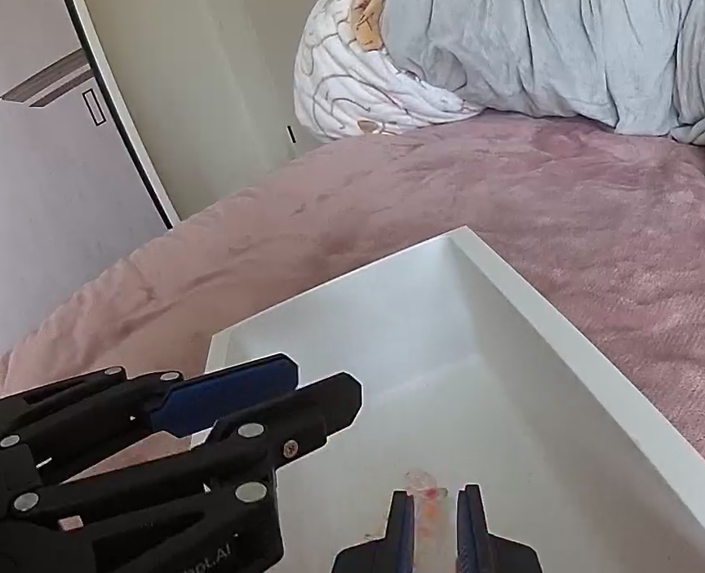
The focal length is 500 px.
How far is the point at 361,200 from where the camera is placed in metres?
0.67

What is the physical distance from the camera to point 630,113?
61.6 cm

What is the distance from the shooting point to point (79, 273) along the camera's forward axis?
1657 millimetres

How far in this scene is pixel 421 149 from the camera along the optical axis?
77.5 centimetres

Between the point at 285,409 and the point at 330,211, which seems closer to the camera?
the point at 285,409

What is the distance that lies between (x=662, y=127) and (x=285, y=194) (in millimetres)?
561

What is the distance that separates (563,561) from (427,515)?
84 millimetres

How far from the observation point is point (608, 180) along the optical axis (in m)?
0.54

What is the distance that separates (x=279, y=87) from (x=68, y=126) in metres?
1.22

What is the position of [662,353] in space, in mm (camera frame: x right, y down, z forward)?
(198, 37, 276)

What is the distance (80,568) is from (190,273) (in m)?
0.59

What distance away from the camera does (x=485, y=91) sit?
760 mm

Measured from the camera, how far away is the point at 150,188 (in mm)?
1771

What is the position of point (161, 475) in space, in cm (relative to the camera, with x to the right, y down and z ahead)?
(-4.5, 4.1, 10.4)

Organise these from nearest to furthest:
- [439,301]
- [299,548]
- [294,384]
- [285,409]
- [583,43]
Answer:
[285,409] → [294,384] → [299,548] → [439,301] → [583,43]

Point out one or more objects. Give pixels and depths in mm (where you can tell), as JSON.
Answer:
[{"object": "tray", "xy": [640, 453], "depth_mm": 128}, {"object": "pastel bracelet", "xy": [424, 490]}]

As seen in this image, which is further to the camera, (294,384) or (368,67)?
(368,67)

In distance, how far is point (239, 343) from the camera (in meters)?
0.33
